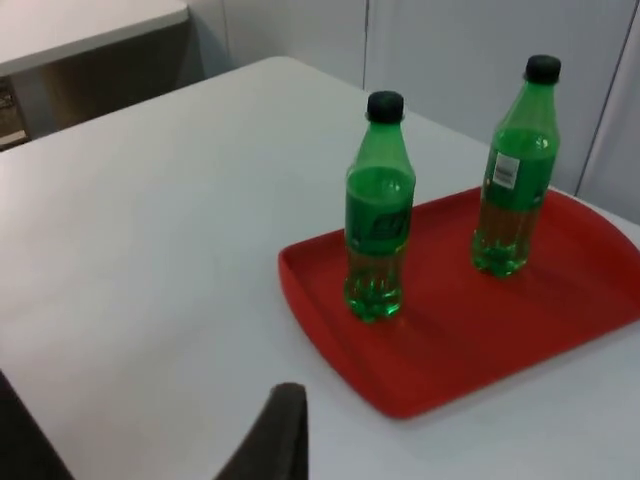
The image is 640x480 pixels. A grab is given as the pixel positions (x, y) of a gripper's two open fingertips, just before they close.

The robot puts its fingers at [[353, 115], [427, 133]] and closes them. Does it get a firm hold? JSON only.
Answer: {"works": true}

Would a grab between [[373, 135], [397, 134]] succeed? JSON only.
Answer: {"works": false, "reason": "too_narrow"}

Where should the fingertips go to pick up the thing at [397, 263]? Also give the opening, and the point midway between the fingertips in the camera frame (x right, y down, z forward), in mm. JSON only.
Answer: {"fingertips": [[359, 136], [410, 133]], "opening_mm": 43, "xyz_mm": [55, -102, 506]}

